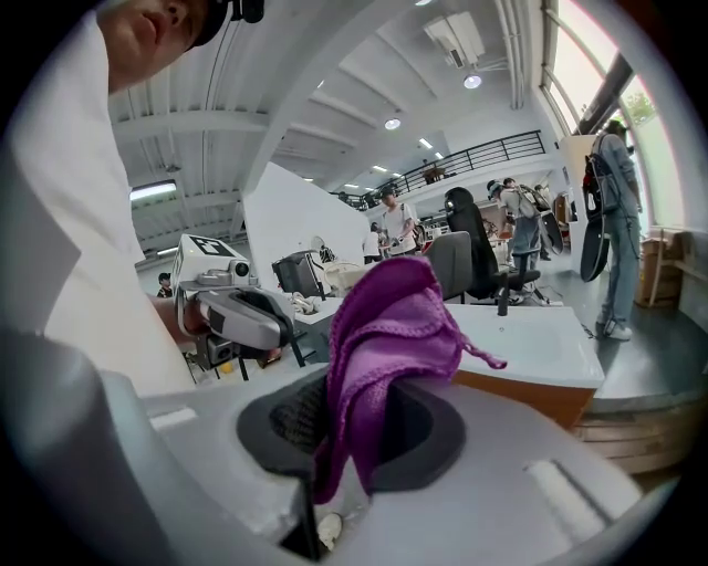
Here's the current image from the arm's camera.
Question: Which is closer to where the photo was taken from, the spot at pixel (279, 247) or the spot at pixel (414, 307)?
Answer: Looks like the spot at pixel (414, 307).

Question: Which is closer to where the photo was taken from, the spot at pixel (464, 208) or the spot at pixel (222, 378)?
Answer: Looks like the spot at pixel (464, 208).

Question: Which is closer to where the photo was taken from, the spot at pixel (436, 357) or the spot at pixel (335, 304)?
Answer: Looks like the spot at pixel (436, 357).

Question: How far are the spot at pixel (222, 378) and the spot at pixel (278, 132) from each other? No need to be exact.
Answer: ~3.2 m

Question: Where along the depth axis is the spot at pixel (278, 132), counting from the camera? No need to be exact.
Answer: I'd say 1.4 m.

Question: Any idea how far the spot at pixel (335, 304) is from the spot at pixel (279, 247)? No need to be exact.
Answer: Just about 2.2 m.

